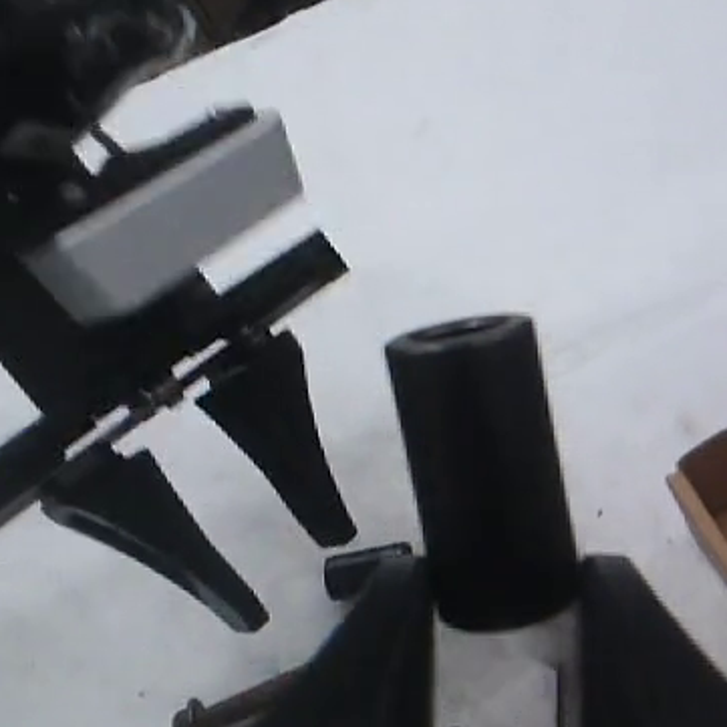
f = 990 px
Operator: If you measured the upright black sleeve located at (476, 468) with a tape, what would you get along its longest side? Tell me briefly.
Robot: About 0.036 m, I think.
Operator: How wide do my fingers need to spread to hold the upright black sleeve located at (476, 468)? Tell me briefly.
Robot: Looks like 0.017 m.
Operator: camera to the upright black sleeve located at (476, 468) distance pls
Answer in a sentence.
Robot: That's 0.111 m.
